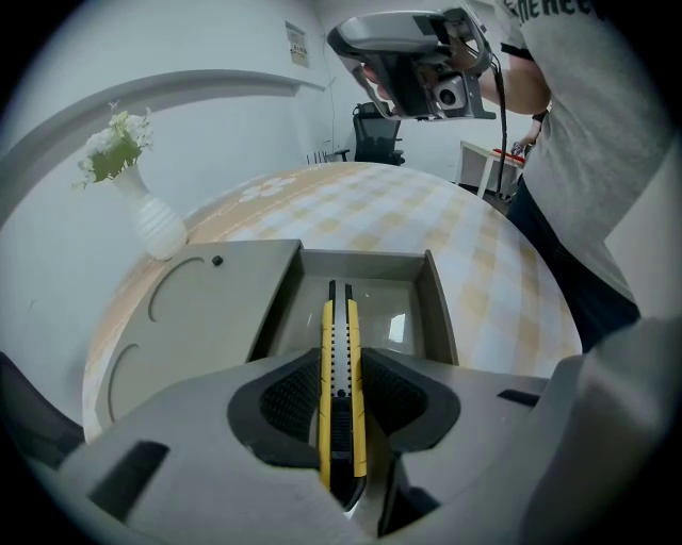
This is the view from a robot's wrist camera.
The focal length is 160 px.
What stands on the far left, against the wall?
A white vase with flowers
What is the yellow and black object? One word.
Knife
Checking: how far is the surface at [297, 283] from my camera right now? Give it in mm. Number only.
156
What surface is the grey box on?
A table with a checkered cloth
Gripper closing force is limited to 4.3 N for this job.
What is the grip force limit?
The grip force limit is 4.3 N.
